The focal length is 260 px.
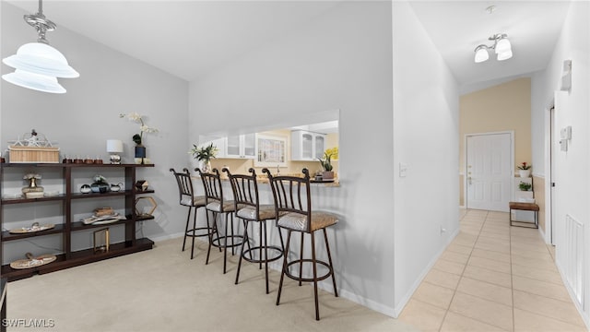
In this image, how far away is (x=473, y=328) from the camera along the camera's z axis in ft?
6.27

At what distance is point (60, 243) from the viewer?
3355 millimetres

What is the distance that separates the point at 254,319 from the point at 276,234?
105 centimetres

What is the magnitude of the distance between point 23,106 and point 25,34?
876 millimetres

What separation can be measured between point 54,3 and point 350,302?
447cm

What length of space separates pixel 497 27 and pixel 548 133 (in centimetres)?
223

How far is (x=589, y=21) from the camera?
1952mm

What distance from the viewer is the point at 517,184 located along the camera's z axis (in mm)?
5738

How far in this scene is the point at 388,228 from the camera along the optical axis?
6.95 ft

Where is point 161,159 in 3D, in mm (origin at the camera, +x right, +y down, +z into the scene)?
(-2224, -115, 4258)

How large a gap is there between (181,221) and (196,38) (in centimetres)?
297

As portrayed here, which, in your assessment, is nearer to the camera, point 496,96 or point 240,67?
point 240,67

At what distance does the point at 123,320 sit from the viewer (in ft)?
6.70

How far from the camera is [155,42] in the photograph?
11.4 ft

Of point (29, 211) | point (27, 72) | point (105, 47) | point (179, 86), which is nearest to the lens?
point (27, 72)

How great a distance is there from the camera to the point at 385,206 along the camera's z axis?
83.7 inches

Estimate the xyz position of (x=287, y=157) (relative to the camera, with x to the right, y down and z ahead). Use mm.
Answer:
(-183, -205, 5957)

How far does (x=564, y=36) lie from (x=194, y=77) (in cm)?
482

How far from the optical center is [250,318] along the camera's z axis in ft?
6.72

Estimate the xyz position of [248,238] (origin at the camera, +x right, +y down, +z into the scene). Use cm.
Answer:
(-58, 91, 321)

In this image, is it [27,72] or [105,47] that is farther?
[105,47]

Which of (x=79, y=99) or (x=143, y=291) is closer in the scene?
(x=143, y=291)

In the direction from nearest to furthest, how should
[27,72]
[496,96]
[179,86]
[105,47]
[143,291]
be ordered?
1. [27,72]
2. [143,291]
3. [105,47]
4. [179,86]
5. [496,96]
